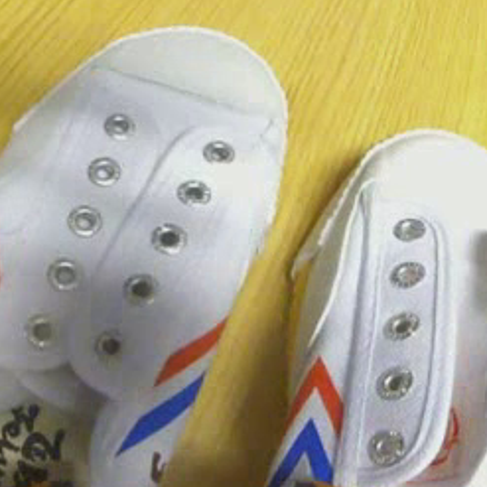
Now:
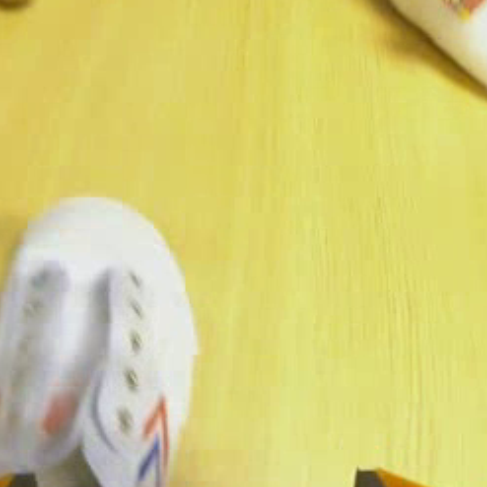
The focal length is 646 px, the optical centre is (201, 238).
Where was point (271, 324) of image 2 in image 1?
out of view
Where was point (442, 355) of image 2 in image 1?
out of view
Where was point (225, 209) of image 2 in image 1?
out of view
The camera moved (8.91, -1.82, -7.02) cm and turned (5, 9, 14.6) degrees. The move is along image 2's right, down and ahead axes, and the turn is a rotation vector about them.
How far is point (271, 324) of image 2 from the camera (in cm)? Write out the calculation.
In image 1: out of view, so can't triangulate
Depth: about 30.9 cm
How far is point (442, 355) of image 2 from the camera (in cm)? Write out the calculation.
In image 1: out of view, so can't triangulate
Depth: about 31.2 cm
